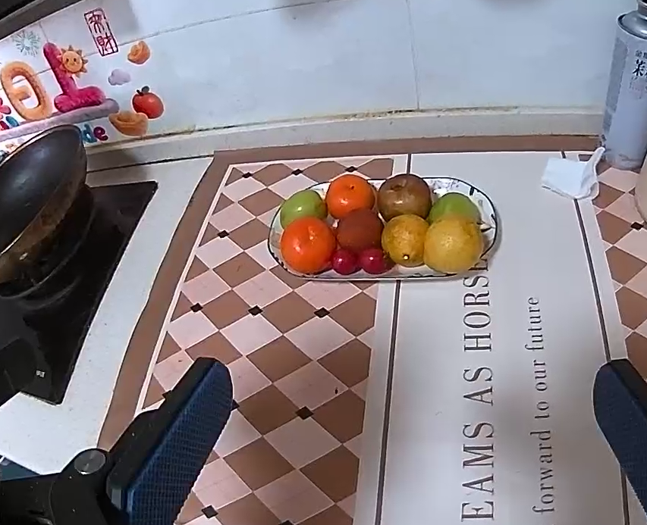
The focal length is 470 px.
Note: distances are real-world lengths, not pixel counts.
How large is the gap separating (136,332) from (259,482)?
0.861 ft

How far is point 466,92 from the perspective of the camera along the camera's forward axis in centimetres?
61.0

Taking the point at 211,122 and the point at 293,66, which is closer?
the point at 293,66

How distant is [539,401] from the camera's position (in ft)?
1.318

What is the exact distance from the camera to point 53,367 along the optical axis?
22.31 inches

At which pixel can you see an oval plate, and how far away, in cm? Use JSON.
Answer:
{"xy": [490, 240], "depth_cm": 50.5}

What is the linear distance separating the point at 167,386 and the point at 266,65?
1.480ft

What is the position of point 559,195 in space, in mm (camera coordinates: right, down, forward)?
(303, -85, 548)

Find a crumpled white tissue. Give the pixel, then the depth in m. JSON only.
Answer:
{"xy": [570, 177], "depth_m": 0.548}

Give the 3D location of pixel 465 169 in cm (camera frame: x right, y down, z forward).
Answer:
(19.3, -12.8, 61.6)

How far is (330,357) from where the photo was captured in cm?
49.1

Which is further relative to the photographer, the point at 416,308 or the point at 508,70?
the point at 508,70

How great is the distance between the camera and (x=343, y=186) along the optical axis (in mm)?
564

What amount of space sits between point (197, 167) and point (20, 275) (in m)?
0.345

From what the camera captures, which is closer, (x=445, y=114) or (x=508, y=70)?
(x=508, y=70)

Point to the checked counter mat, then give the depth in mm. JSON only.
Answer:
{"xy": [293, 376], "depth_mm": 489}

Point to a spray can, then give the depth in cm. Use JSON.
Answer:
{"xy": [641, 81], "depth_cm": 43.9}

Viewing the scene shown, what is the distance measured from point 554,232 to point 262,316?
0.362 meters

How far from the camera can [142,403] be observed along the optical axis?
50.9 centimetres

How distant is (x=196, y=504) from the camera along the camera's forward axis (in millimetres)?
420

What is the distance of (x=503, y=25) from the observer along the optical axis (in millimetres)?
514

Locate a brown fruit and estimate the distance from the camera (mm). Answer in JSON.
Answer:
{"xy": [404, 196], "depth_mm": 524}
